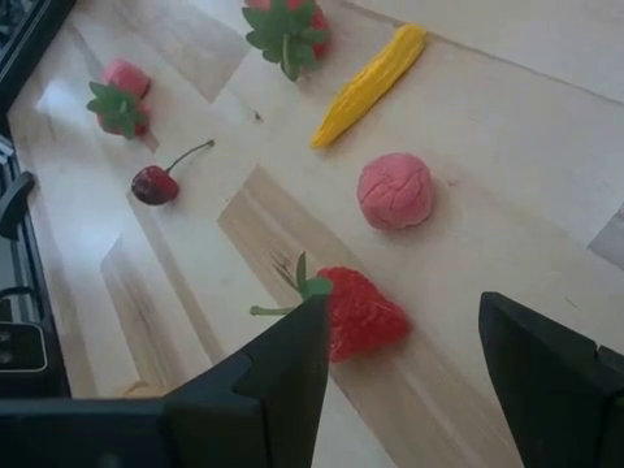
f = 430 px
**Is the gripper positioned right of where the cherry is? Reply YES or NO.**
YES.

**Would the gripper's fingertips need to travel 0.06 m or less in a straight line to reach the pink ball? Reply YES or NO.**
YES.

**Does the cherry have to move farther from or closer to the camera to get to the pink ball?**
Closer.

